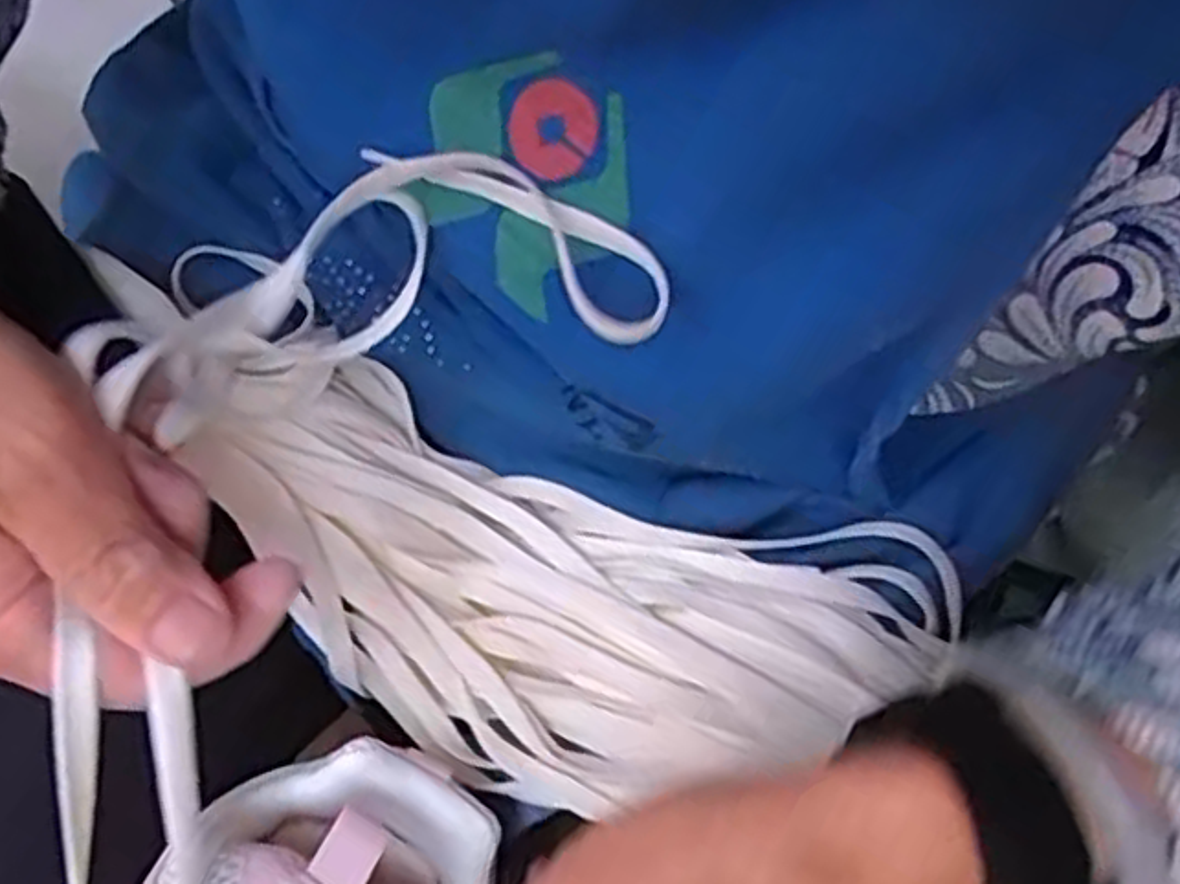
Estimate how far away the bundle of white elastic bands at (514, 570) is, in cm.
34.7
